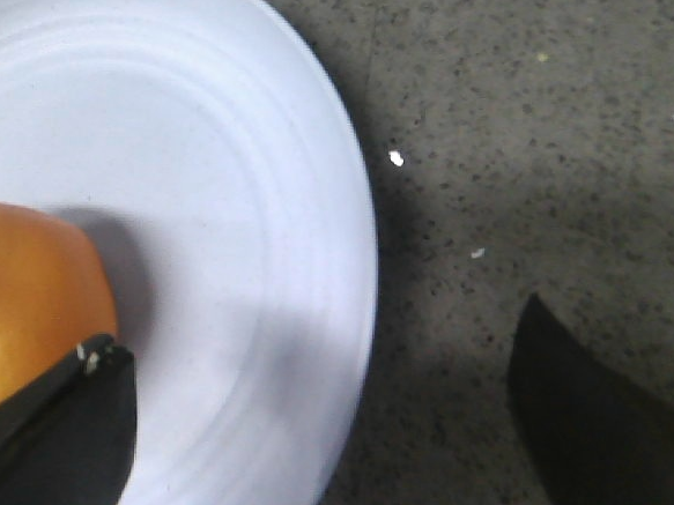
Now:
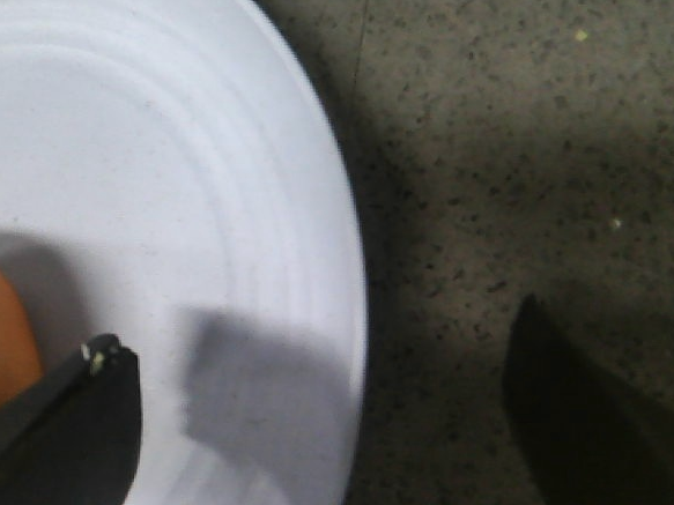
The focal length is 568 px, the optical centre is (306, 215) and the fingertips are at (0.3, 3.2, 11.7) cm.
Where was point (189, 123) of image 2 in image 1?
[232, 122]
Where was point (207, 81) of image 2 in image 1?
[249, 89]
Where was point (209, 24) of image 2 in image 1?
[253, 45]
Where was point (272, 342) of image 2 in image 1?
[296, 315]
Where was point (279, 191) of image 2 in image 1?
[307, 176]
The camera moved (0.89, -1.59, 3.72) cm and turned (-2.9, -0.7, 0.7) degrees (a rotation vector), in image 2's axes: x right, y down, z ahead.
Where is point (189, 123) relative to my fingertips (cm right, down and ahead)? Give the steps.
In image 1: (232, 122)
Lens distortion: small
Without the rotation = (232, 122) rotated by (2.9, 0.7, -0.7) degrees = (237, 93)
Disparity in x = 237 - 189 = 48 px
Pixels from centre = 237 - 306 = -69 px
Depth = (focal length * move right - pixels from centre * move ahead) / disparity = (568 * 0.89 - (-69) * 3.72) / 48 = (505.52 - (-256.68)) / 48 = 762.2 / 48 = 15.9 cm
Right of the camera = (x - centre x) * depth / focal length = (189 - 306) * 15.9 / 568 = -3.3 cm
Down from the camera = (y - centre y) * depth / focal length = (123 - 215) * 15.9 / 568 = -2.6 cm
From the fingertips = (right, down, depth) - fingertips = (-3.3, -2.6, 15.9) - (0.3, 3.2, 11.7) = (-3.6, -5.8, 4.2) cm
Is that point where the fingertips would close? no
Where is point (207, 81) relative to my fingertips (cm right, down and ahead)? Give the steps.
In image 1: (249, 89)
Lens distortion: small
Without the rotation = (249, 89) rotated by (2.9, 0.7, -0.7) degrees = (254, 59)
Disparity in x = 254 - 207 = 47 px
Pixels from centre = 254 - 306 = -52 px
Depth = (focal length * move right - pixels from centre * move ahead) / disparity = (568 * 0.89 - (-52) * 3.72) / 47 = (505.52 - (-193.44)) / 47 = 698.96 / 47 = 14.9 cm
Right of the camera = (x - centre x) * depth / focal length = (207 - 306) * 14.9 / 568 = -2.6 cm
Down from the camera = (y - centre y) * depth / focal length = (81 - 215) * 14.9 / 568 = -3.5 cm
From the fingertips = (right, down, depth) - fingertips = (-2.6, -3.5, 14.9) - (0.3, 3.2, 11.7) = (-2.9, -6.7, 3.2) cm
Is that point where the fingertips would close? no
